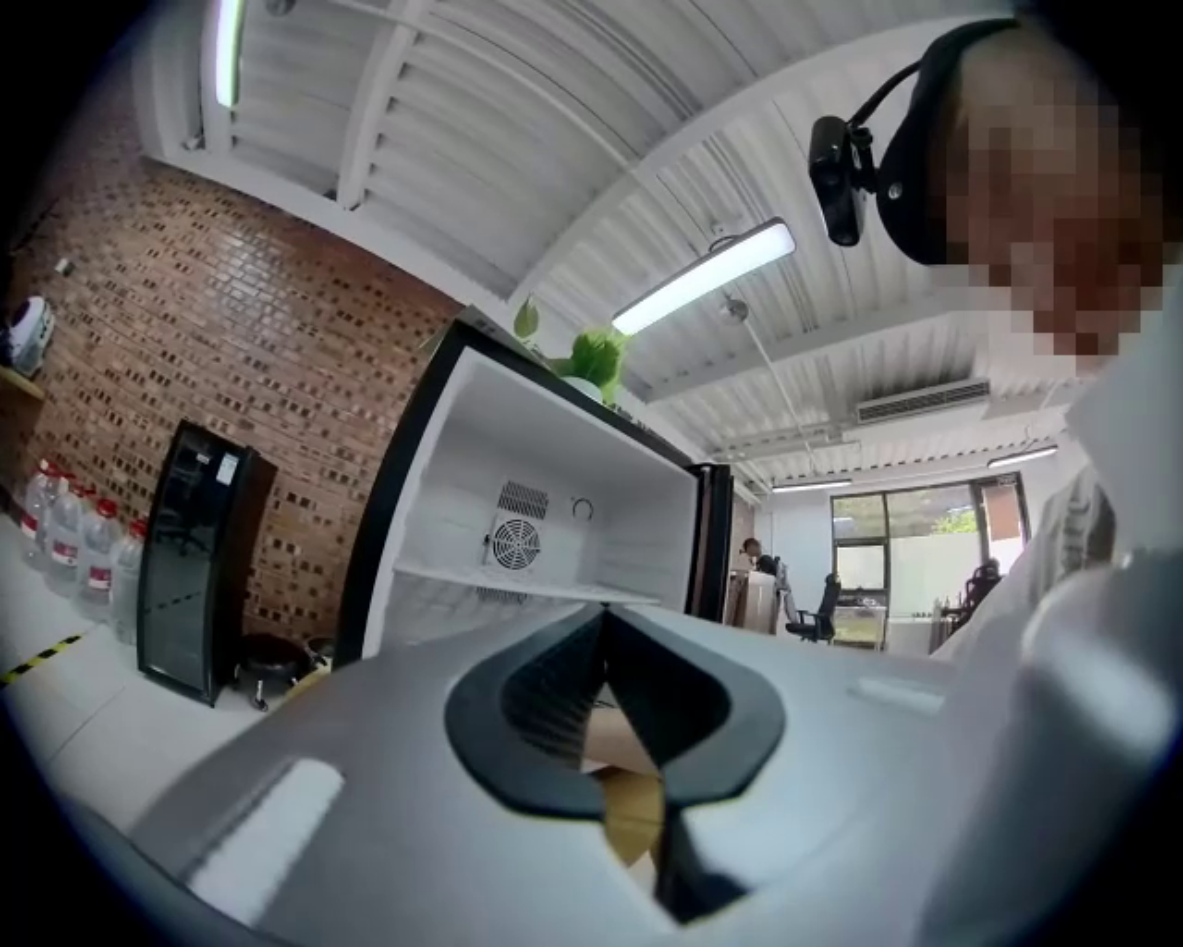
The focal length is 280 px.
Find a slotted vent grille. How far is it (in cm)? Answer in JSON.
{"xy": [520, 498], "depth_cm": 45.3}
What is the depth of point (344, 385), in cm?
116.6
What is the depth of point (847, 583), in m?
3.018
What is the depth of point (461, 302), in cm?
166.2
